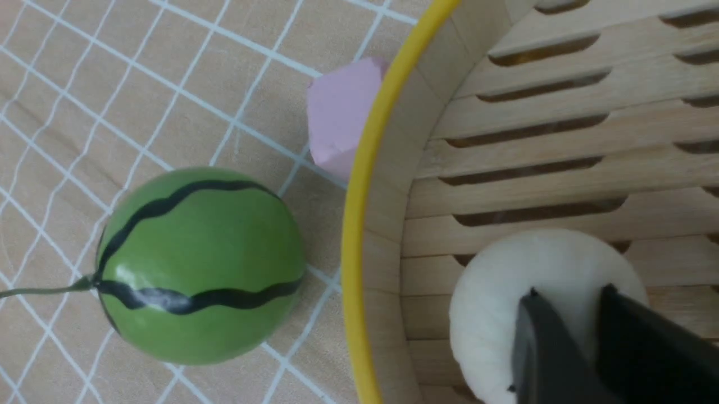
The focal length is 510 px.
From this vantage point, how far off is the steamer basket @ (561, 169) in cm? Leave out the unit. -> 17.2
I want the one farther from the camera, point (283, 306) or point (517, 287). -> point (283, 306)
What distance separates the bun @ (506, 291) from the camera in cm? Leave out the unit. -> 12.0
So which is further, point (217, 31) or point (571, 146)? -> point (217, 31)
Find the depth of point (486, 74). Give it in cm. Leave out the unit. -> 19.0
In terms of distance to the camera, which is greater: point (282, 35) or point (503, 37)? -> point (282, 35)
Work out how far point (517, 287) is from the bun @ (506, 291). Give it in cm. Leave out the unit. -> 0.3
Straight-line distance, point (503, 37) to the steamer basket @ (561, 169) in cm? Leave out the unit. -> 5.5
